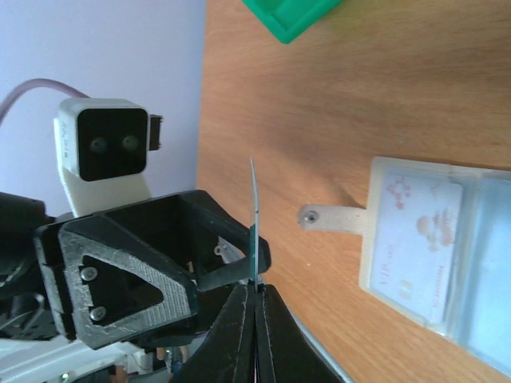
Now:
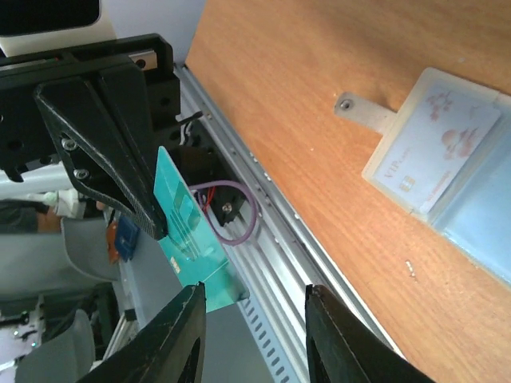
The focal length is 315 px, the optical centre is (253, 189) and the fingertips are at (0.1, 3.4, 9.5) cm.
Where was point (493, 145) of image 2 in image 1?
[472, 225]
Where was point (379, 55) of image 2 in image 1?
[332, 156]
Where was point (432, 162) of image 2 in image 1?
[420, 258]
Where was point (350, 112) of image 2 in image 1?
[318, 222]
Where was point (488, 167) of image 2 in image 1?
[477, 253]
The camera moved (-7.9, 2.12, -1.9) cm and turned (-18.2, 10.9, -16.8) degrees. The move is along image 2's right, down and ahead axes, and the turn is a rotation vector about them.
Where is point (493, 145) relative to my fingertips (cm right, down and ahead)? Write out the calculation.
In image 1: (472, 225)
Lens distortion: small
Corrected for the turn = (472, 225) rotated by (18.2, -10.9, 16.8) degrees = (388, 174)
Parallax in x = 388 - 493 = -105 px
Pixels from centre = 388 - 253 = 135 px
Depth = (focal length × move right - pixels from centre × move ahead) / parallax = (315 × (-7.9) - 135 × (-1.9)) / (-105) = (-2488.5 - (-256.5)) / (-105) = -2232 / (-105) = 21.3 cm
Right of the camera ≈ 16.5 cm
Down from the camera ≈ -3.0 cm
Offset = (right, down, depth) - fingertips = (16.5, -3.0, 21.3) - (0.1, 3.4, 9.5) = (16.4, -6.4, 11.8) cm
Between the fingers? no
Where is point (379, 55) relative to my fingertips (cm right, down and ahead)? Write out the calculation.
In image 1: (332, 156)
Lens distortion: small
Corrected for the turn = (332, 156) rotated by (18.2, -10.9, 16.8) degrees = (296, 69)
Parallax in x = 296 - 379 = -83 px
Pixels from centre = 296 - 253 = 43 px
Depth = (focal length × move right - pixels from centre × move ahead) / parallax = (315 × (-7.9) - 43 × (-1.9)) / (-83) = (-2488.5 - (-81.7)) / (-83) = -2406.8 / (-83) = 29.0 cm
Right of the camera ≈ 11.8 cm
Down from the camera ≈ -12.5 cm
Offset = (right, down, depth) - fingertips = (11.8, -12.5, 29.0) - (0.1, 3.4, 9.5) = (11.7, -15.9, 19.5) cm
Between the fingers? no
